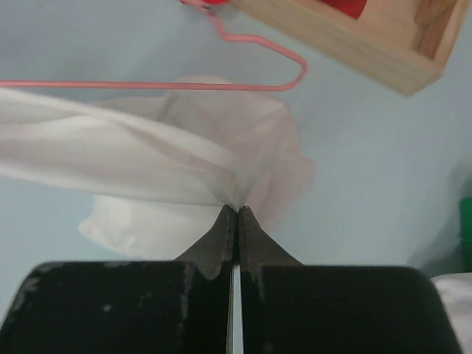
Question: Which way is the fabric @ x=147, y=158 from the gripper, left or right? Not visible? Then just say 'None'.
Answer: left

